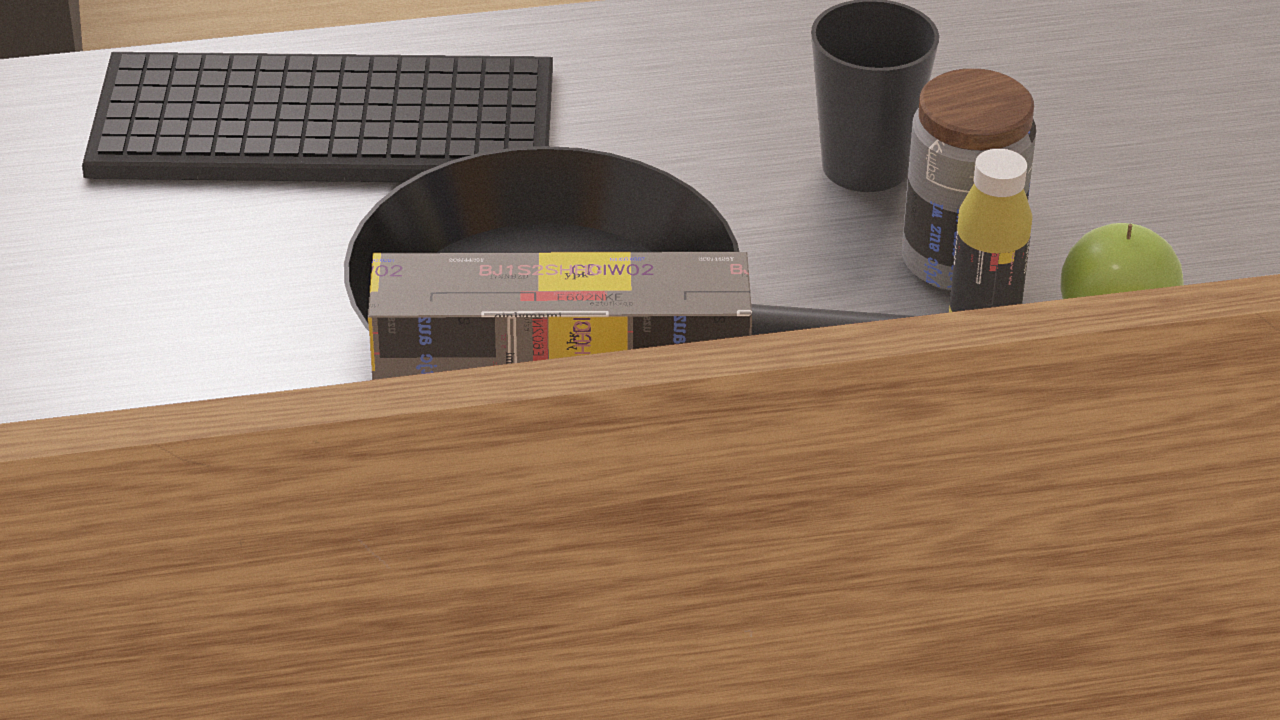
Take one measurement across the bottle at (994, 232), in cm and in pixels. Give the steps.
True size ~ 4.4 cm
Opposite edges: (957, 228), (1030, 236)
Size in pixels = sqrt((1030 - 957)**2 + (236 - 228)**2) = 73 px
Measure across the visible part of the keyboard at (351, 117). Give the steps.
True size ~ 30.0 cm
Opposite edges: (95, 115), (549, 120)
Size in pixels = sqrt((549 - 95)**2 + (120 - 115)**2) = 454 px
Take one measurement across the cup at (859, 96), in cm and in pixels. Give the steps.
True size ~ 6.6 cm
Opposite edges: (816, 96), (919, 96)
Size in pixels = 919 - 816 = 103 px
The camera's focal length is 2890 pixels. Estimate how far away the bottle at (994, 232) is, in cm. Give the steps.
Distance = focal length * true size / size in pixels = 2890 * 4.4 / 73 = 174.2 cm
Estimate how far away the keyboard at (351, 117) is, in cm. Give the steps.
Distance = focal length * true size / size in pixels = 2890 * 30.0 / 454 = 191.0 cm
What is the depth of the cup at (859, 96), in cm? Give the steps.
Distance = focal length * true size / size in pixels = 2890 * 6.6 / 103 = 185.2 cm
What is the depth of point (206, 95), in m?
1.92
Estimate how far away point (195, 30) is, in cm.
369.9
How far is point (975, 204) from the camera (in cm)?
170.0
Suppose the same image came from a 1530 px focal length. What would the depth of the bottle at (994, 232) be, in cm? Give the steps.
Distance = focal length * true size / size in pixels = 1530 * 4.4 / 73 = 92.2 cm
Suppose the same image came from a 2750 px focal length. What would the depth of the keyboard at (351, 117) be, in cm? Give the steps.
Distance = focal length * true size / size in pixels = 2750 * 30.0 / 454 = 181.7 cm
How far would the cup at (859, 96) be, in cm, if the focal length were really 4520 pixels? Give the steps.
Distance = focal length * true size / size in pixels = 4520 * 6.6 / 103 = 289.6 cm
